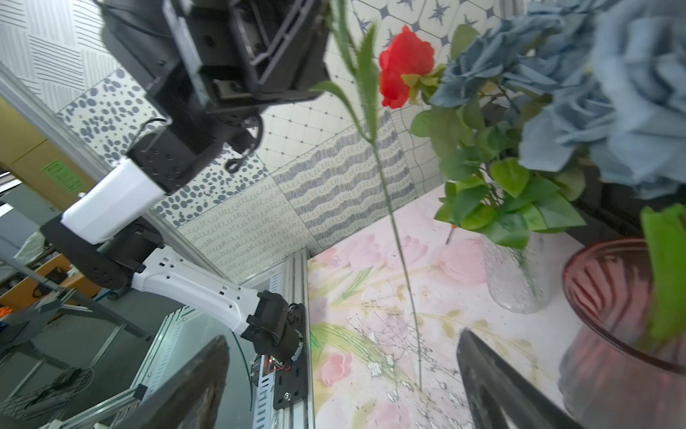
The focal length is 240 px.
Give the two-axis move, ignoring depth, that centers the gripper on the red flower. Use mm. 82 millimetres right, 114 millimetres up
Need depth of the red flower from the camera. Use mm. 295 millimetres
